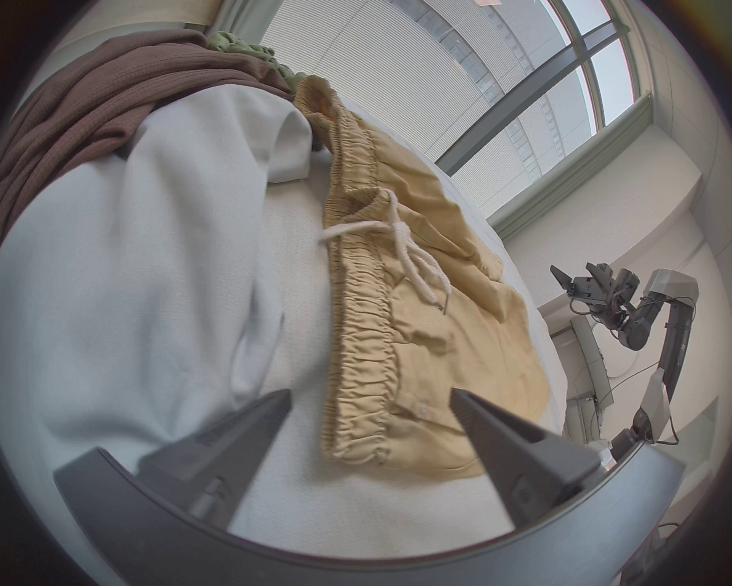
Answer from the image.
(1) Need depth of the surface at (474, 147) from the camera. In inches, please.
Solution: around 40.3 inches
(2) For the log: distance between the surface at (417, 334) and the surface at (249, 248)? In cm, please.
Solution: around 10.0 centimetres
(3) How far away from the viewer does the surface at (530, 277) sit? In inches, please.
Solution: around 61.2 inches
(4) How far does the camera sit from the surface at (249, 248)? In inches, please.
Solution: around 2.6 inches
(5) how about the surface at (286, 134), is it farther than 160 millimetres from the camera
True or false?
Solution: false
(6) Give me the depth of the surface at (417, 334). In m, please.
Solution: around 0.117 metres
